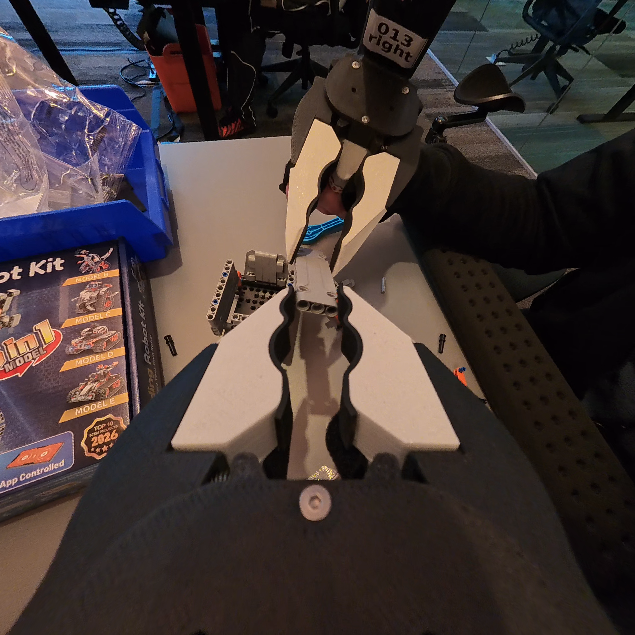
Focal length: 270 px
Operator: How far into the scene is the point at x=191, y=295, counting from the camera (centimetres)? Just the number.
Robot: 33.4
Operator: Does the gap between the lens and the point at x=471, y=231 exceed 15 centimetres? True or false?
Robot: true
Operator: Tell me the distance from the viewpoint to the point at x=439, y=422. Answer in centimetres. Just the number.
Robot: 6.8
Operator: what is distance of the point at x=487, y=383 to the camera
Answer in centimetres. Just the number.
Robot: 30.7
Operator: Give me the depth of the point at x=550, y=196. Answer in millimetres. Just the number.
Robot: 340
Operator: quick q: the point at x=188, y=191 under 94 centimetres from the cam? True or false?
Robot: true
